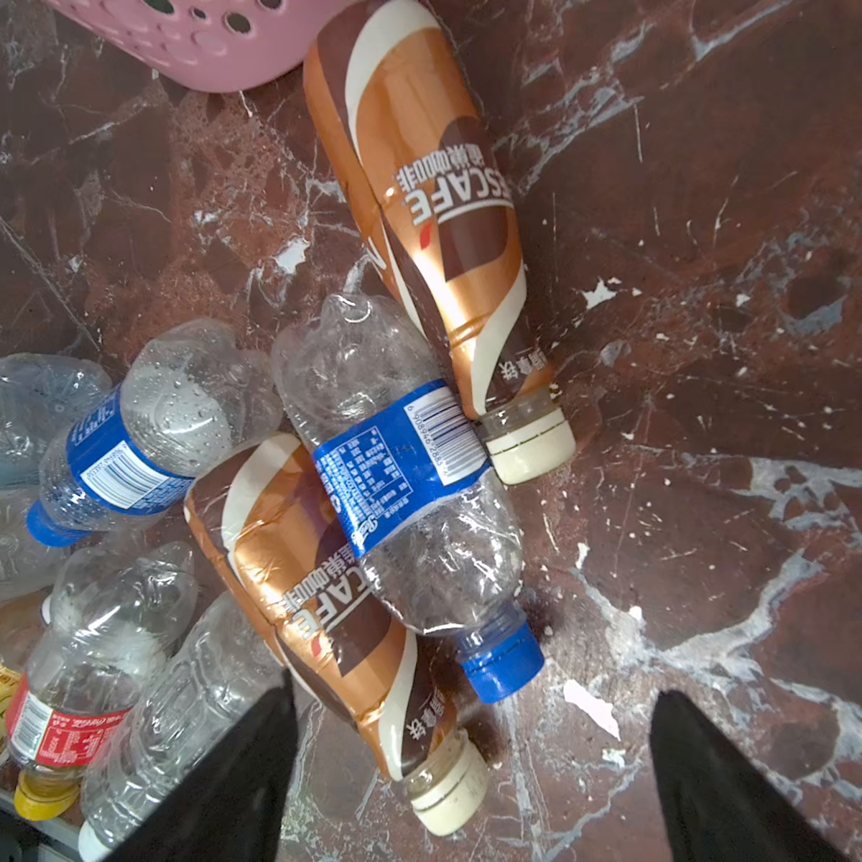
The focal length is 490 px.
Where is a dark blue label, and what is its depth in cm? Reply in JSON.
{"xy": [410, 456], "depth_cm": 18.2}
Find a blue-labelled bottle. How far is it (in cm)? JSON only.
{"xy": [420, 501], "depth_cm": 18.9}
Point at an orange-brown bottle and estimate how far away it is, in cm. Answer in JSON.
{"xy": [401, 130], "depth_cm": 16.1}
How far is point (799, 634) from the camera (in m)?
0.173
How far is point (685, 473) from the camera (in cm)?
18.6
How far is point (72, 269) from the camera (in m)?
0.312
